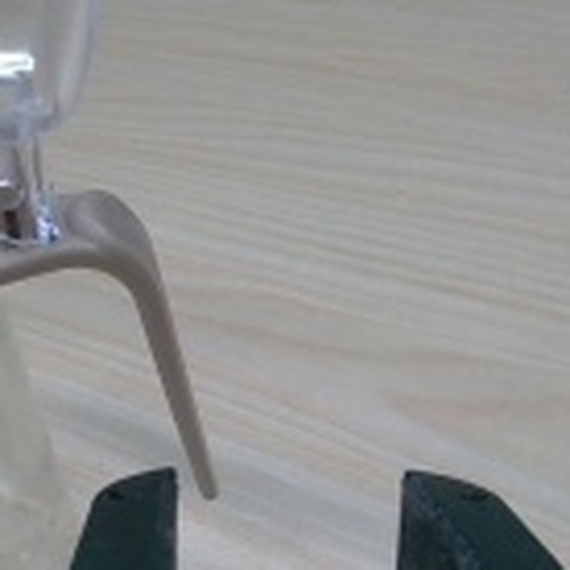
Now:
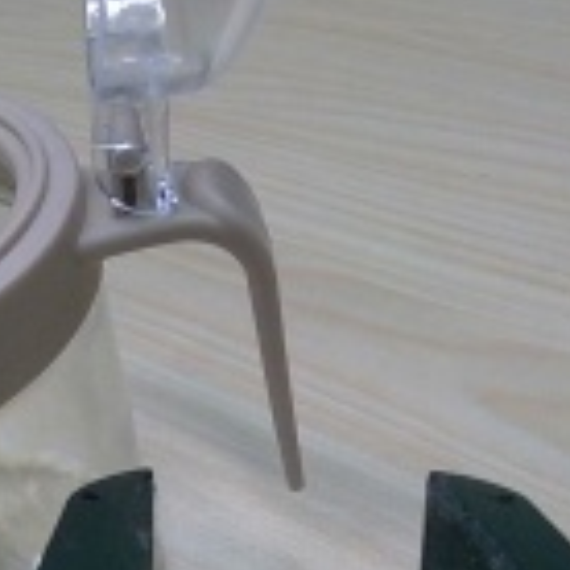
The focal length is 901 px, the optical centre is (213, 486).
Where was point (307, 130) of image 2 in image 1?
[234, 156]
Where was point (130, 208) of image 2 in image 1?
[14, 240]
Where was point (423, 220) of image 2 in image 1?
[343, 238]
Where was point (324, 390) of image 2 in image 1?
[248, 404]
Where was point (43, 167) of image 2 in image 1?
out of view
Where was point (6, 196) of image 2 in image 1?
out of view
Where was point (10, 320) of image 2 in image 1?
out of view
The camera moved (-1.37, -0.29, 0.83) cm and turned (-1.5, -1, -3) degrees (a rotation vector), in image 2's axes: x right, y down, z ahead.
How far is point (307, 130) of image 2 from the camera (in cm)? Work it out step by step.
Match in image 1: (234, 156)
Lens distortion: small
Corrected for the turn = (234, 156) rotated by (1.5, 1, 3) degrees = (268, 131)
Shift in x = 268 - 307 = -39 px
Pixels from centre = 268 - 213 = 55 px
Depth = (focal length · move right - pixels from centre · move ahead) / shift = (901 · (-1.37) - 55 · 0.83) / (-39) = (-1234.37 - 45.65) / (-39) = -1280.02 / (-39) = 32.8 cm
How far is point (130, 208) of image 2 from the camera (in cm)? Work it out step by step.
Match in image 1: (14, 240)
Lens distortion: small
Corrected for the turn = (14, 240) rotated by (1.5, 1, 3) degrees = (43, 206)
Shift in x = 43 - 130 = -87 px
Pixels from centre = 43 - 213 = -170 px
Depth = (focal length · move right - pixels from centre · move ahead) / shift = (901 · (-1.37) - (-170) · 0.83) / (-87) = (-1234.37 - (-141.1)) / (-87) = -1093.27 / (-87) = 12.6 cm
